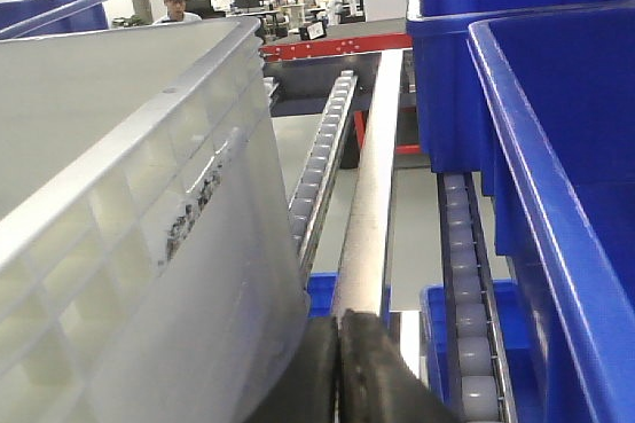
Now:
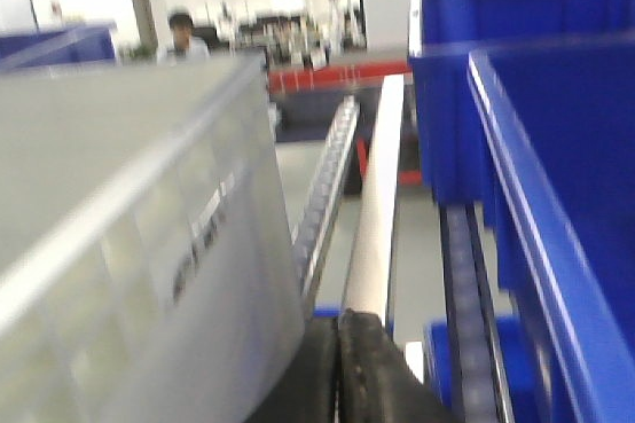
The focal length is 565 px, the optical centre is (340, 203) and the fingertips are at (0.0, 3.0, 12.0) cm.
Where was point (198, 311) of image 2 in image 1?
[193, 268]
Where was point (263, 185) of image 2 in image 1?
[258, 150]
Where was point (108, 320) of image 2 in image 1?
[99, 274]
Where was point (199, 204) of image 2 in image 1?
[193, 166]
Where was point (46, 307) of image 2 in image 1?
[34, 260]
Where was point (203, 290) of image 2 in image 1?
[197, 249]
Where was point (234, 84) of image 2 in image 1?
[228, 45]
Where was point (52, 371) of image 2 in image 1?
[41, 323]
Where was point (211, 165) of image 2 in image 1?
[205, 128]
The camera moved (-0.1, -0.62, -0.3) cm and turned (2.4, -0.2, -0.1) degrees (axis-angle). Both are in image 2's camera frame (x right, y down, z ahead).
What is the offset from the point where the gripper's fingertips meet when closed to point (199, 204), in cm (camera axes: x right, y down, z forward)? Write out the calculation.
Match in image 1: (193, 166)
Lens distortion: small
With the camera's turn undone = (193, 166) rotated by (-2.4, 0.2, 0.1) degrees = (195, 189)
Disparity in y = 189 - 204 = -15 px
Pixels from centre = 189 - 203 = -14 px
Depth = (focal length * move down - pixels from centre * move ahead) / disparity = (565 * (-0.62) - (-14) * (-0.3)) / (-15) = (-350.3 - 4.2) / (-15) = -354.5 / (-15) = 23.6 cm
Right of the camera = (x - centre x) * depth / focal length = (199 - 340) * 23.6 / 565 = -5.9 cm
Down from the camera = (y - centre y) * depth / focal length = (204 - 203) * 23.6 / 565 = 0.0 cm
Offset = (right, down, depth) - fingertips = (-5.9, 0.0, 23.6) - (0.0, 3.0, 12.0) = (-5.9, -3.0, 11.6) cm
If I closed now, would that point be between the fingertips? no
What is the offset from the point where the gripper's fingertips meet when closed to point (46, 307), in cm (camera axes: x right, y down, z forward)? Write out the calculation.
Match in image 1: (34, 260)
Lens distortion: small
With the camera's turn undone = (34, 260) rotated by (-2.4, 0.2, 0.1) degrees = (35, 283)
Disparity in y = 283 - 307 = -24 px
Pixels from centre = 283 - 203 = 80 px
Depth = (focal length * move down - pixels from centre * move ahead) / disparity = (565 * (-0.62) - 80 * (-0.3)) / (-24) = (-350.3 - (-24)) / (-24) = -326.3 / (-24) = 13.6 cm
Right of the camera = (x - centre x) * depth / focal length = (46 - 340) * 13.6 / 565 = -7.1 cm
Down from the camera = (y - centre y) * depth / focal length = (307 - 203) * 13.6 / 565 = 2.5 cm
Offset = (right, down, depth) - fingertips = (-7.1, 2.5, 13.6) - (0.0, 3.0, 12.0) = (-7.1, -0.5, 1.6) cm
If I closed now, would that point be between the fingertips? no
